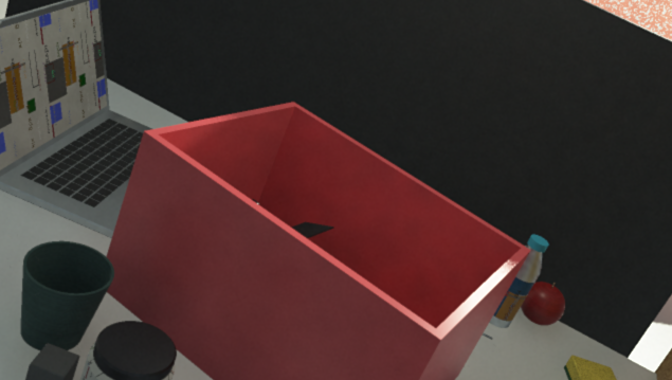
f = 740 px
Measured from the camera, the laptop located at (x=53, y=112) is 44.8in away.
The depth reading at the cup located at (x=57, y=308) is 30.3in.
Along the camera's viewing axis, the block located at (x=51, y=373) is 29.2in out.
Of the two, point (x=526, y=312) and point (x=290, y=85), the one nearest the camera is point (x=526, y=312).
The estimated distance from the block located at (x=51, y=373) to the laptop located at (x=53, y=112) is 20.4in.
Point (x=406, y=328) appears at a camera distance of 28.1in.
